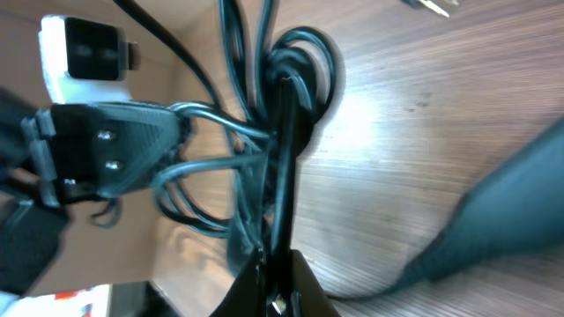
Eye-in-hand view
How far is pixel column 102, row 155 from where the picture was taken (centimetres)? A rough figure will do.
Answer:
19
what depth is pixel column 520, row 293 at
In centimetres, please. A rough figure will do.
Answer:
24
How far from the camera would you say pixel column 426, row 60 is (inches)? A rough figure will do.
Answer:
12
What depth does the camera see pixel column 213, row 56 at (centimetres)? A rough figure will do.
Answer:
71
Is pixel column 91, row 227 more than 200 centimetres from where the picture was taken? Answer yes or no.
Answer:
no
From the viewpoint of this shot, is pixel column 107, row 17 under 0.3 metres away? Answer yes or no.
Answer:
no
